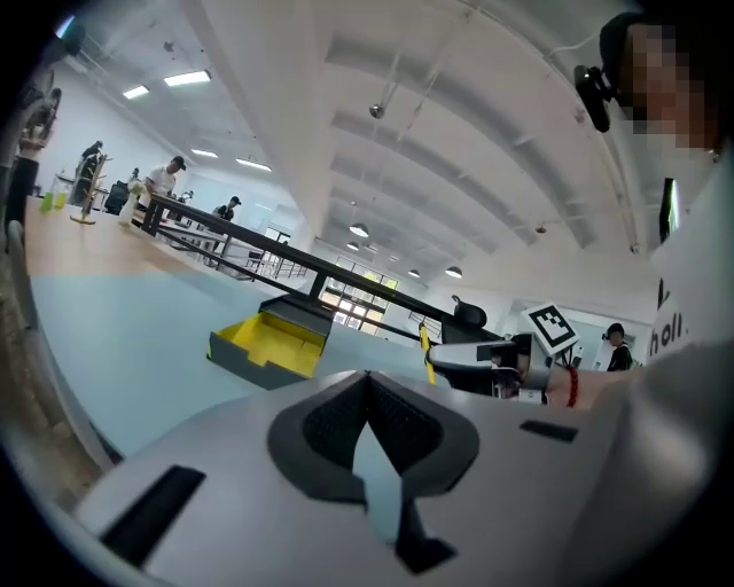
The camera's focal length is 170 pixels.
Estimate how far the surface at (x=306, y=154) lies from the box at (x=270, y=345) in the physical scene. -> The distance is about 3.66 m.
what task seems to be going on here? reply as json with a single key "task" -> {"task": "using hand-held grippers to handle an open box on a table"}
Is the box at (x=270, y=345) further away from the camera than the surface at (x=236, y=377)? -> Yes
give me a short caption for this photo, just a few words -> gripper's view of a bright workshop table
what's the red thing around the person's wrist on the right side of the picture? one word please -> bracelet
